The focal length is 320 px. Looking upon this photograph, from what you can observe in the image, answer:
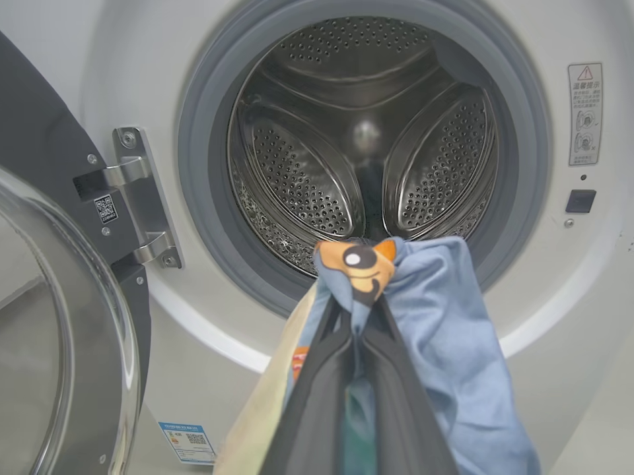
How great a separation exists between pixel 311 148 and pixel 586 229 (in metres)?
0.446

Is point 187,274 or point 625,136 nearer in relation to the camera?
point 625,136

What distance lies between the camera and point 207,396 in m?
0.414

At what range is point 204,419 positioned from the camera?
0.439m

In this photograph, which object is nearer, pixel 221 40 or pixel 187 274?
pixel 221 40

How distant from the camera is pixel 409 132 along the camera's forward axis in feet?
1.820

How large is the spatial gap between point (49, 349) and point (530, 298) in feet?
1.361

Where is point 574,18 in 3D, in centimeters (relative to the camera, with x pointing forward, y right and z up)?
(20.8, 18.0, 15.5)

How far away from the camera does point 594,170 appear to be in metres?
0.251

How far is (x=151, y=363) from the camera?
39.7cm

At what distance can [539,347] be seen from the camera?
323 mm

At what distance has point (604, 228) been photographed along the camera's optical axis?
26.9 centimetres

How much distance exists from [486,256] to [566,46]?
18.4cm

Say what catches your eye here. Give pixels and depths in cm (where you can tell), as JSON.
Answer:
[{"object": "clothes", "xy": [449, 317]}, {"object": "drum", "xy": [363, 131], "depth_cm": 56.3}]

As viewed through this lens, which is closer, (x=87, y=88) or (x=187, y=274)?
(x=87, y=88)

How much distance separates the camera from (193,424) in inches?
17.56

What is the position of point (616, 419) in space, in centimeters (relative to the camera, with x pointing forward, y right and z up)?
(56.1, 61.1, -37.4)

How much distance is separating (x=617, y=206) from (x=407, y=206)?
0.376 m
